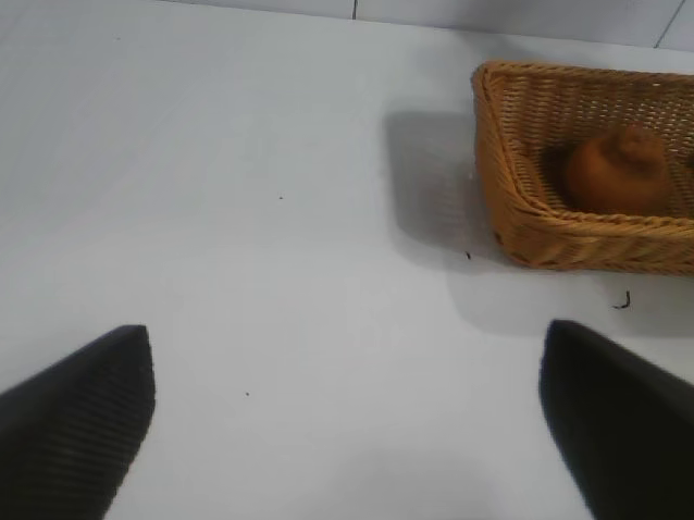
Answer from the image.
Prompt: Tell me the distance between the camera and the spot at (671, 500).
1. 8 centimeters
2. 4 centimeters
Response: 1

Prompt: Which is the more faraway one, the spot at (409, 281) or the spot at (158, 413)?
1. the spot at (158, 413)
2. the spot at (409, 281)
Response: 2

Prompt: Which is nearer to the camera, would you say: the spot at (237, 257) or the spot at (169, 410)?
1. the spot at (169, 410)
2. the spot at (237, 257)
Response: 1

